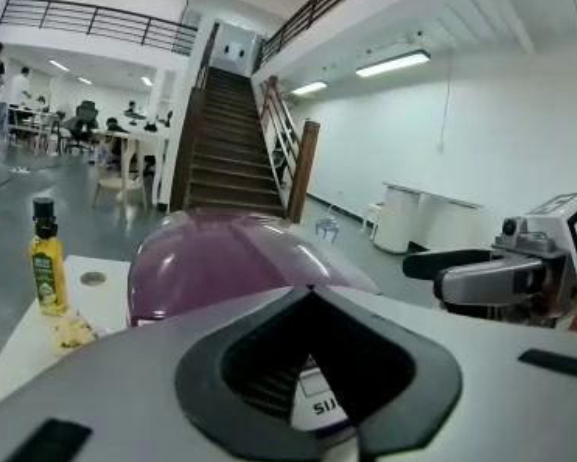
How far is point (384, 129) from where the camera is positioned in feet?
10.176

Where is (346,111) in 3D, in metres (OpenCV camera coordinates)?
(1.061, -2.177, 3.842)

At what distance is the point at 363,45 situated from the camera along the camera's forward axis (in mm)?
2465

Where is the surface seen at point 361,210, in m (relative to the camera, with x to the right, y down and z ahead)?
(1.161, -0.297, 3.644)

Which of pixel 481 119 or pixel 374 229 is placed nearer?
pixel 481 119

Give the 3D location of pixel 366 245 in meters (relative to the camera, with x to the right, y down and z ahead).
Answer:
(0.911, 0.186, 2.735)

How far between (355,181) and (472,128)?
2003 millimetres

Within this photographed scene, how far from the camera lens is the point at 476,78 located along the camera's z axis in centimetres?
179.1

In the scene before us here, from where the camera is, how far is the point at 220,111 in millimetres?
3920

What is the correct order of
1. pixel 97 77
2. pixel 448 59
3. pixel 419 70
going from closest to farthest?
pixel 448 59
pixel 419 70
pixel 97 77

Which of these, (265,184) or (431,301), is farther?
(265,184)

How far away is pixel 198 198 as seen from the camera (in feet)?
8.550

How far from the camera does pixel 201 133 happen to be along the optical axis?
130.70 inches

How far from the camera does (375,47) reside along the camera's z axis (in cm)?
242.2

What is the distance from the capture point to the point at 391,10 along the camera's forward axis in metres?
1.436

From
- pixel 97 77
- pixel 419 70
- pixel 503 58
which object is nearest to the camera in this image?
pixel 503 58

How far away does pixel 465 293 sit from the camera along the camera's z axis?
0.147 metres

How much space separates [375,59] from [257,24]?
201.65 inches

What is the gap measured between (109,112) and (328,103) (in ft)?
20.991

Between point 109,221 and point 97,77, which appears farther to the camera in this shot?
point 97,77

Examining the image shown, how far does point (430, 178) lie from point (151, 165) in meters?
3.898

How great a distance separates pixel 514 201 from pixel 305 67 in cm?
380.5

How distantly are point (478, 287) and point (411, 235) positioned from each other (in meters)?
3.012
